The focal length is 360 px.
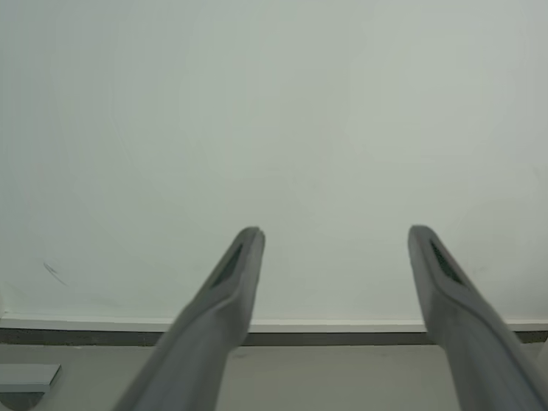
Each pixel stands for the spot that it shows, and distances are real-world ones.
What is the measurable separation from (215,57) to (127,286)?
0.45 metres

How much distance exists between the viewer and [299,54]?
0.55 metres

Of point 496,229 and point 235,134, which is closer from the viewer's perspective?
point 235,134

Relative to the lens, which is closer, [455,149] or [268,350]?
[455,149]

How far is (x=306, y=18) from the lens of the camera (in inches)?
20.80

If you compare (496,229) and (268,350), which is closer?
(496,229)

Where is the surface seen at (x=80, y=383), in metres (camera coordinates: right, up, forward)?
(-0.351, -0.325, 0.690)

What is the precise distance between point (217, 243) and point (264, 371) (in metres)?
0.28

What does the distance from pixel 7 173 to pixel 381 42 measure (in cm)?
63.2

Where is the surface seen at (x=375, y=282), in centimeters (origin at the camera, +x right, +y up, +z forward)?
(21.3, -16.1, 72.6)

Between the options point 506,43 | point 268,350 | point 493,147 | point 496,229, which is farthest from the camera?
point 268,350

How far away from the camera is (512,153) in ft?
1.99

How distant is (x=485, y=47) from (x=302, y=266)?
50.4 centimetres

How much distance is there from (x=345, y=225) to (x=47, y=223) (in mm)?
521

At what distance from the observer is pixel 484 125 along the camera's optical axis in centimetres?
58.7

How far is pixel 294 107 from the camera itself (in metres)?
0.58

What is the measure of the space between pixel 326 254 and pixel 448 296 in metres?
0.63

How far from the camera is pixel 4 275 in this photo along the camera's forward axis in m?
0.71

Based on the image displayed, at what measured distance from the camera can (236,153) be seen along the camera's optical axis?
612 millimetres

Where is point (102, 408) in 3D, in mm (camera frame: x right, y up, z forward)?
(-292, -349, 644)

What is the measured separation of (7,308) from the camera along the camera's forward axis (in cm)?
73.5

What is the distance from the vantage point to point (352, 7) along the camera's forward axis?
520mm

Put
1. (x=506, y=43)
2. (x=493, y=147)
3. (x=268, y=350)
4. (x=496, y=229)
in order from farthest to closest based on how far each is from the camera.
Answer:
(x=268, y=350) > (x=496, y=229) > (x=493, y=147) > (x=506, y=43)
